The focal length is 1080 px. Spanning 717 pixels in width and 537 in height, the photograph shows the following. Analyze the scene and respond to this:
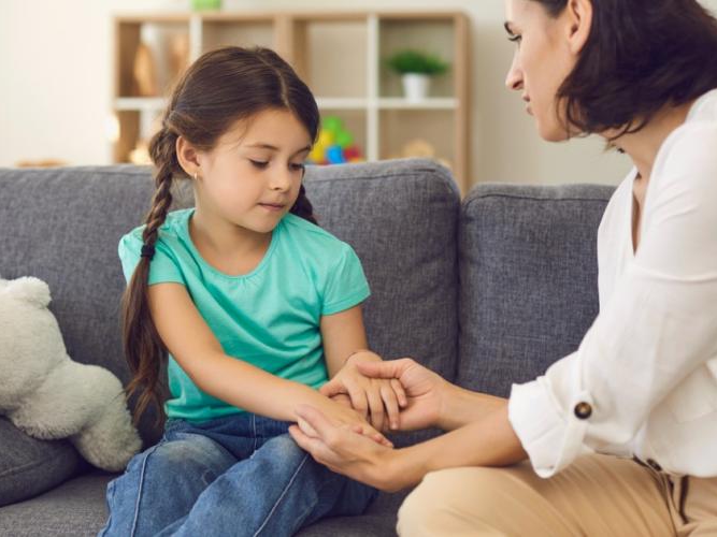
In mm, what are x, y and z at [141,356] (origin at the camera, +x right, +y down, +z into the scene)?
(-343, 138, 1709)

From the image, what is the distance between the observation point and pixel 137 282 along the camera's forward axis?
165 cm

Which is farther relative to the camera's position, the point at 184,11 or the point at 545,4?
the point at 184,11

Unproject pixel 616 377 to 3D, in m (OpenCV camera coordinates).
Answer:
(0.28, 0.12, 1.17)

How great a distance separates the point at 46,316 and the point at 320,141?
303 cm

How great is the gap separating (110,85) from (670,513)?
4150mm

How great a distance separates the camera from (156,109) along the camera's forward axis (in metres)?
4.89

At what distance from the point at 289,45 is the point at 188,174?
3102 millimetres

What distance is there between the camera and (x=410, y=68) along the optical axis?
4803 mm

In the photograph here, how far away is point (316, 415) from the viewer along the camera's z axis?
1466 millimetres

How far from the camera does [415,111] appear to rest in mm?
5057

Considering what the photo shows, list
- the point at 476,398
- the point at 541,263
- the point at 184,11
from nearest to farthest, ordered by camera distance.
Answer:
the point at 476,398 → the point at 541,263 → the point at 184,11

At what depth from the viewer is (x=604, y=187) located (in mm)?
1908

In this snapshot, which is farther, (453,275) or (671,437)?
(453,275)

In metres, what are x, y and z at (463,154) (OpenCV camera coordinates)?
(0.46, -0.50, 4.71)

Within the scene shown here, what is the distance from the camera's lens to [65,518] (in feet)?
5.09

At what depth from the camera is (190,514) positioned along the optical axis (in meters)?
1.40

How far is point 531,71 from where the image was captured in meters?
1.37

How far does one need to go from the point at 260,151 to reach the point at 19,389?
55 centimetres

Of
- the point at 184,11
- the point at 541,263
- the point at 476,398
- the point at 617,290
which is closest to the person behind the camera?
the point at 617,290

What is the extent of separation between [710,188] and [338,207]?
886mm

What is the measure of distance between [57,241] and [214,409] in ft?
1.65

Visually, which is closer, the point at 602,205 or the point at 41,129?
the point at 602,205
